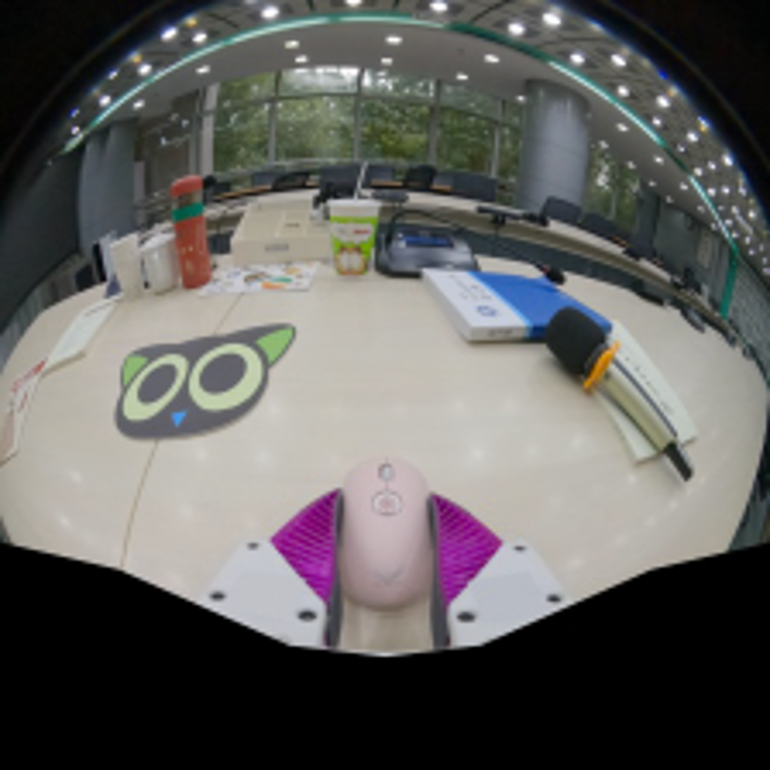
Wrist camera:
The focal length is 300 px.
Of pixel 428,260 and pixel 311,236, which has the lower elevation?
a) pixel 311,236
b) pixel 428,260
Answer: b
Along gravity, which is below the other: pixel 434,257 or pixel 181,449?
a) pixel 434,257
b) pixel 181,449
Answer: b
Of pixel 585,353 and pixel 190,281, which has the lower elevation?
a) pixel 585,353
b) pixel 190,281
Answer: b
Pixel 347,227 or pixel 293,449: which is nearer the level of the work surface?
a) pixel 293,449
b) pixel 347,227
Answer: a
